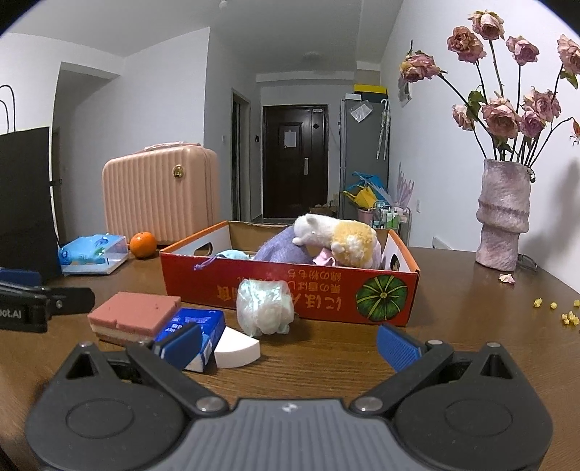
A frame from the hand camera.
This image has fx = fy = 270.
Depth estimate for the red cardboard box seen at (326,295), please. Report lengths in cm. 30 cm
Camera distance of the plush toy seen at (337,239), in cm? 33 cm
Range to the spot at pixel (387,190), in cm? 283 cm
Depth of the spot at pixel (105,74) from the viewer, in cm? 217 cm
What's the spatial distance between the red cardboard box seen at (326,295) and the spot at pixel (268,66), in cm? 459 cm
